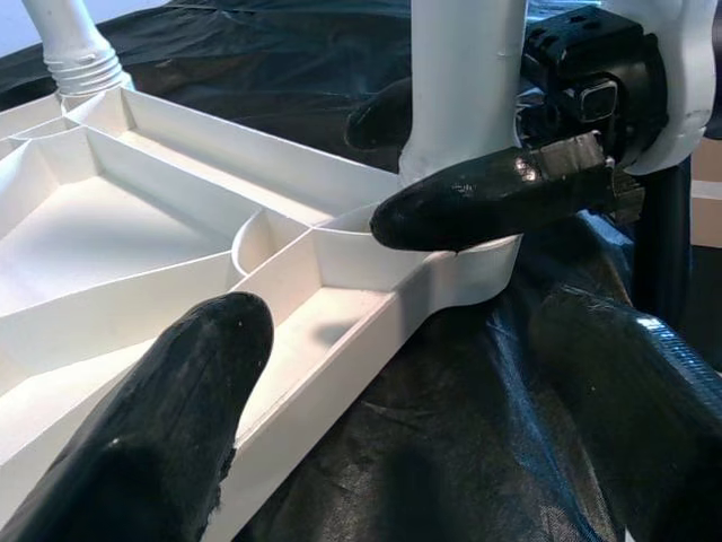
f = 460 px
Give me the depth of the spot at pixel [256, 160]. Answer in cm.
27 cm
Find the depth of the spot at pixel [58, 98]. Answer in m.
0.33 m
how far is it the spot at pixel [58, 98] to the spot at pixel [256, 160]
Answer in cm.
18 cm
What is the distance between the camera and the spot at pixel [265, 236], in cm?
20 cm
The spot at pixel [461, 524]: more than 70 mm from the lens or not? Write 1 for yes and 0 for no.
1
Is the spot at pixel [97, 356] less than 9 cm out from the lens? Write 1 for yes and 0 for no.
0
